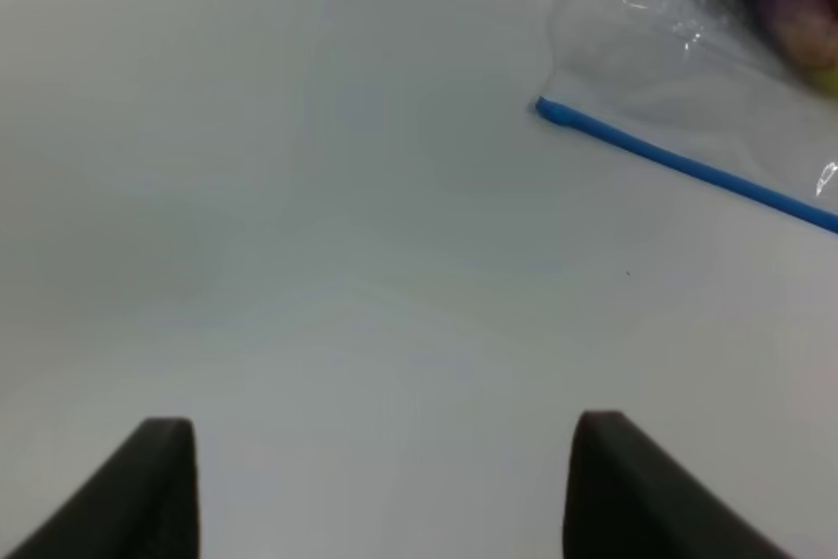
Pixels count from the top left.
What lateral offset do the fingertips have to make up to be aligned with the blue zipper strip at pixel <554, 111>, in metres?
About 0.09 m to the right, I think.
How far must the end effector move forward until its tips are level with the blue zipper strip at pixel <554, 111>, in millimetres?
Approx. 353 mm.
